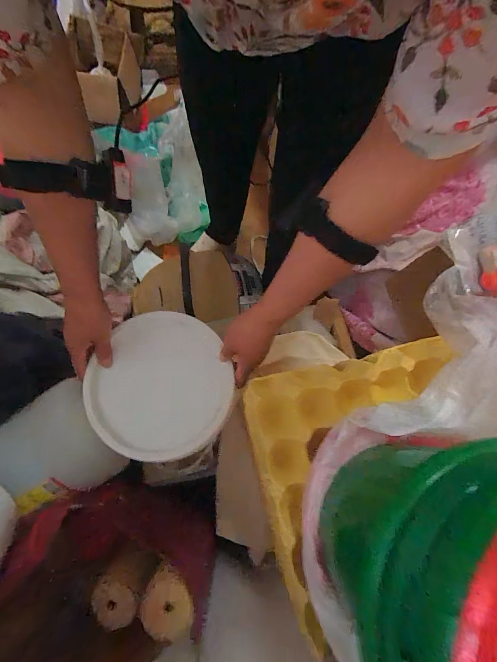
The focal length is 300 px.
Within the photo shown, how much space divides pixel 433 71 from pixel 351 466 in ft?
1.024

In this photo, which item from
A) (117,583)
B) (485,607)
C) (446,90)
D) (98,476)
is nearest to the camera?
(485,607)

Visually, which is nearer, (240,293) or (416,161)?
(416,161)

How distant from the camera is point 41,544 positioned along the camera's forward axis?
1.267 feet

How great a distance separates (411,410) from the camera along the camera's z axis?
0.925 feet

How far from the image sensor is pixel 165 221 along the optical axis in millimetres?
1044

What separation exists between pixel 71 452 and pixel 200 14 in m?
0.586

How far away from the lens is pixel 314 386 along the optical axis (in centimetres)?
36.5

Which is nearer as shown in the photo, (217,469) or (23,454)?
(23,454)

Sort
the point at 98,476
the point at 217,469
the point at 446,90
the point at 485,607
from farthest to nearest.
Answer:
1. the point at 217,469
2. the point at 98,476
3. the point at 446,90
4. the point at 485,607

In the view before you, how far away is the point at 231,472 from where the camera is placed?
599mm

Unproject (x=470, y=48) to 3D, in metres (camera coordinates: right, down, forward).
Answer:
(0.120, -0.152, 0.166)

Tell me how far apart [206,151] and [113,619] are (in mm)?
926

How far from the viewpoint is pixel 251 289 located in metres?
0.842

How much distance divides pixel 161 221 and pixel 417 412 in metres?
0.995

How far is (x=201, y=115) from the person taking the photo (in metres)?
0.748

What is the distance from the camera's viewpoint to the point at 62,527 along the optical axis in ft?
1.343

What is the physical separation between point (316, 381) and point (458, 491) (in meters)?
0.218

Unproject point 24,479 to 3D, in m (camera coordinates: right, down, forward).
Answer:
(-0.301, 0.200, 0.401)

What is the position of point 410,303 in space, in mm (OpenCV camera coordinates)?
(270, -46, 511)

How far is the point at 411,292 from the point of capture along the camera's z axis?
512 millimetres

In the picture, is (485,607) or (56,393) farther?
(56,393)

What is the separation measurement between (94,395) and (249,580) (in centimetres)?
40.3
